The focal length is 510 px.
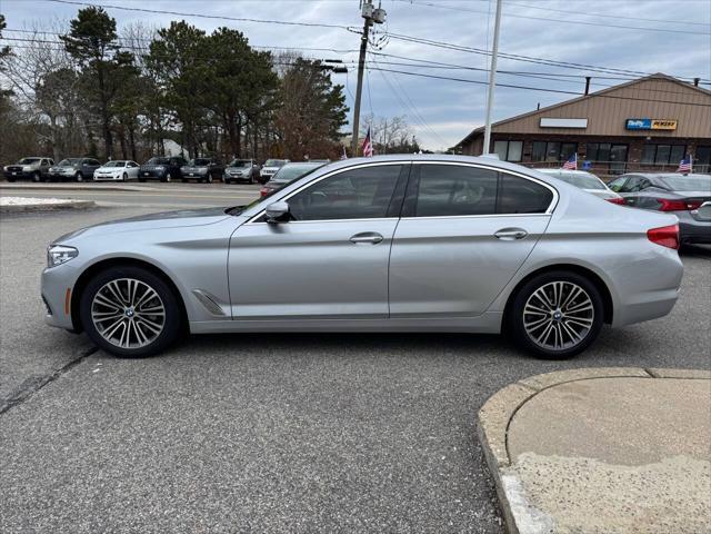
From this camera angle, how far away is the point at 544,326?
412cm

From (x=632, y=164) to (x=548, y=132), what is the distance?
23.6ft

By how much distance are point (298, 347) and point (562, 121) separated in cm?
4139

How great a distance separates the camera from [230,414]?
3223mm

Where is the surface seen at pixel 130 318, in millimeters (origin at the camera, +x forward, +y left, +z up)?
(4070, 1778, -408)

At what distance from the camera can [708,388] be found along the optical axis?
3.43 metres

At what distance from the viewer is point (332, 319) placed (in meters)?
4.06

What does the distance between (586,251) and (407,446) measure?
7.09ft

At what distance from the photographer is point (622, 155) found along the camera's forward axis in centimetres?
4172

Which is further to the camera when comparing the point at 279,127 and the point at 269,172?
the point at 279,127

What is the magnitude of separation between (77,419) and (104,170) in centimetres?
3562

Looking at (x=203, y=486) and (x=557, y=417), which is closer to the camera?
(x=203, y=486)

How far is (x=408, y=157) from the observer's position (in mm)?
4273

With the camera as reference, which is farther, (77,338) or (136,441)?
(77,338)

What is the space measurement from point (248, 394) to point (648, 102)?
45882mm

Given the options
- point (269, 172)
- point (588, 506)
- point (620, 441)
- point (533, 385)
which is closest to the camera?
point (588, 506)

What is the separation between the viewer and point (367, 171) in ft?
13.5

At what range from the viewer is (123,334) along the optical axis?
4.08 meters

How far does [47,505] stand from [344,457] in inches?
55.9

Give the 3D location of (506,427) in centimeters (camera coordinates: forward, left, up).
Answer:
(286, -84, -89)

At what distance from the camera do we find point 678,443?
9.09ft

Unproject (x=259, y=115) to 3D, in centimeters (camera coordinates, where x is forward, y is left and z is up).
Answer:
(4416, 824, 1300)

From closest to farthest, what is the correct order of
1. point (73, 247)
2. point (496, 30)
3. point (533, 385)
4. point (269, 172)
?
1. point (533, 385)
2. point (73, 247)
3. point (496, 30)
4. point (269, 172)
